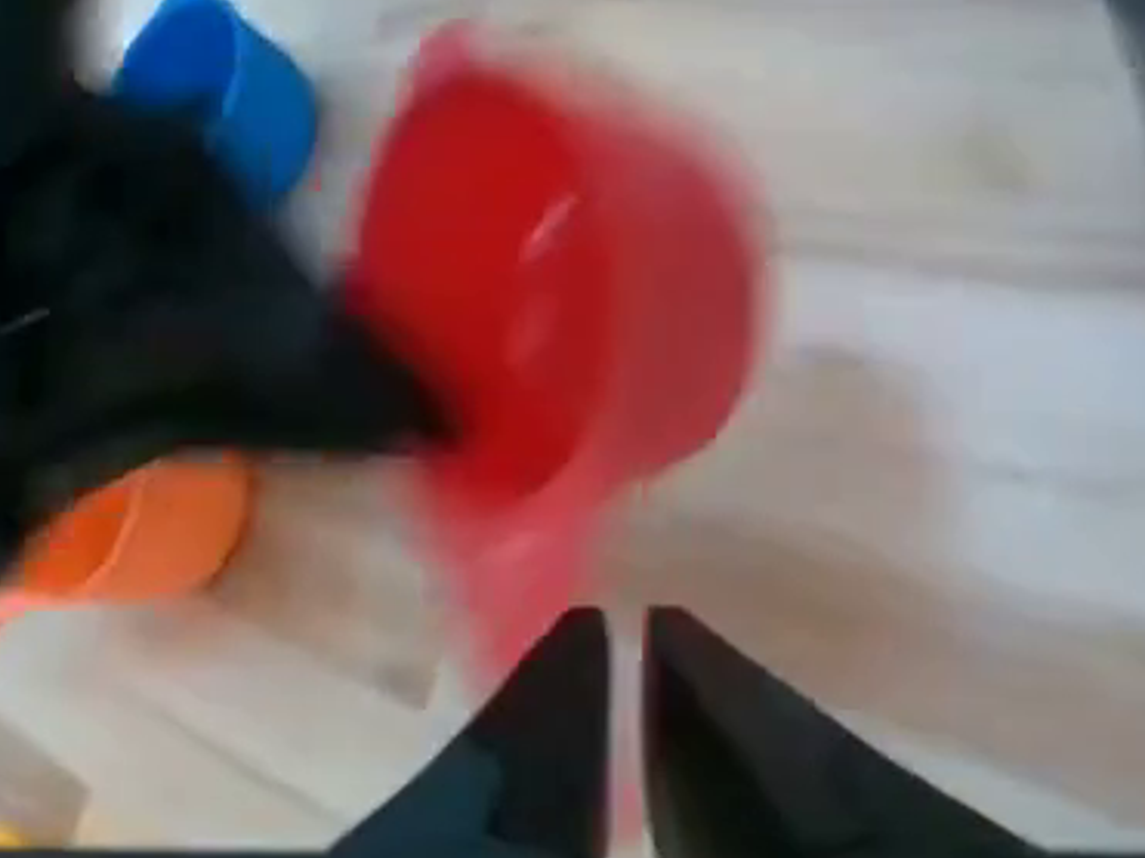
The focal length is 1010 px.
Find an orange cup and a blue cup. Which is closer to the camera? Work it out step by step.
Orange cup: pixel (143, 538), depth: about 34.2 cm
Blue cup: pixel (205, 69), depth: about 38.8 cm
Comparison: 34.2 < 38.8
Closer: orange cup
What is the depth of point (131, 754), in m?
0.379
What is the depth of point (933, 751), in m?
0.225
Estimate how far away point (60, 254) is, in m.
0.169
